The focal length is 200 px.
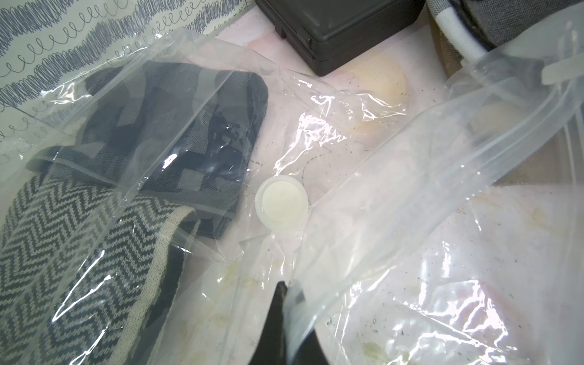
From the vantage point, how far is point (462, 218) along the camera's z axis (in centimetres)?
21.9

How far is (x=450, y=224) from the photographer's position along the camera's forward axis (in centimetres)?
21.9

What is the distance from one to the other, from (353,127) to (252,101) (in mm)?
139

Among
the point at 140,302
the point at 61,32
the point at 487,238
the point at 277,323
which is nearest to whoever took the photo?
the point at 277,323

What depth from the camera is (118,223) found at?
21.3 centimetres

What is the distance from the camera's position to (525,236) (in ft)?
0.67

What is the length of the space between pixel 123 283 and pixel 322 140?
259mm

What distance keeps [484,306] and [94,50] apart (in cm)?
58.0

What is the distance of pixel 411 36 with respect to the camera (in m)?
0.31

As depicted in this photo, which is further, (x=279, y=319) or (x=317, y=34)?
(x=317, y=34)

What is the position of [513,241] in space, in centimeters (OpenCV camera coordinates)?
(22.6, 6.0, 20.5)

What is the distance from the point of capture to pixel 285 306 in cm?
7.7

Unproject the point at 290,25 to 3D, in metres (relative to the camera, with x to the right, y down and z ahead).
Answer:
(0.003, -0.209, 0.298)

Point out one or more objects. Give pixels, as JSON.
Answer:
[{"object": "dark folded cloth", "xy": [177, 133]}, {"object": "chevron-knit cloth", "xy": [78, 252]}]

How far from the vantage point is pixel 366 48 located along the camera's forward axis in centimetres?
30.3

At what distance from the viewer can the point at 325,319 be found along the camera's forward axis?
206mm

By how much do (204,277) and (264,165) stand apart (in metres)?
0.14

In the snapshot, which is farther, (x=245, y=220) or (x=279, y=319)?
(x=245, y=220)
